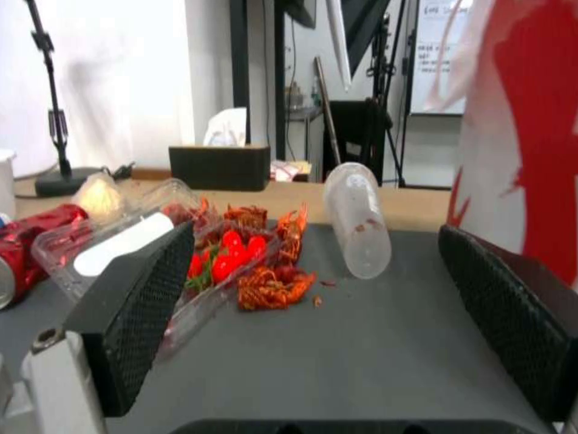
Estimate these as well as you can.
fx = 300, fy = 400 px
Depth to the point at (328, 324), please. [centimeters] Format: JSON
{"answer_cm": 30}
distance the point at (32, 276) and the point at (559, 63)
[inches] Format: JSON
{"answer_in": 21}
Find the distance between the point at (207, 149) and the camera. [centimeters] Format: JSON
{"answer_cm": 69}
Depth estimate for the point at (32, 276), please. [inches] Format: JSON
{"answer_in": 13}
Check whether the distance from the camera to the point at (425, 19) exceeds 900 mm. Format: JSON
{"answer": true}
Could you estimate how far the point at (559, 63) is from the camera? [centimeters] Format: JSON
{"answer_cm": 20}
